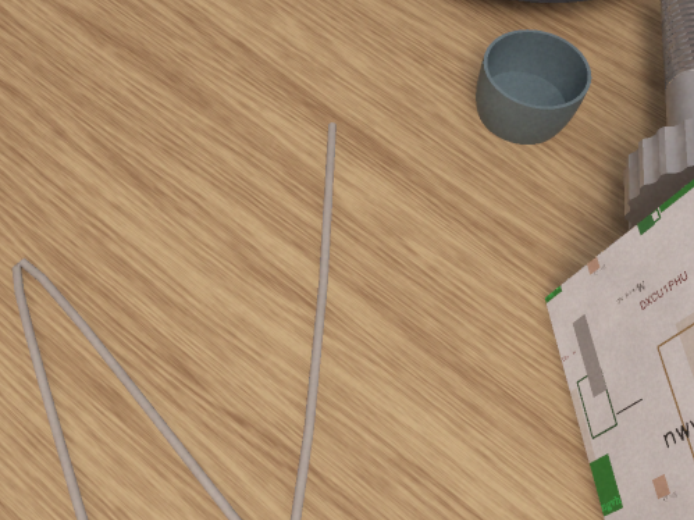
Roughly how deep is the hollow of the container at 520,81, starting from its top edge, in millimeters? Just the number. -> 18
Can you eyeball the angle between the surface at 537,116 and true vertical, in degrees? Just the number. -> 0
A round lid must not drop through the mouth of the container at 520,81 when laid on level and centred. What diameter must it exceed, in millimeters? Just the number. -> 36
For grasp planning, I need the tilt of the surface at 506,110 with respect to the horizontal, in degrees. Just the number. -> 88
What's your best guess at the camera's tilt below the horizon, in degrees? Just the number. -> 56
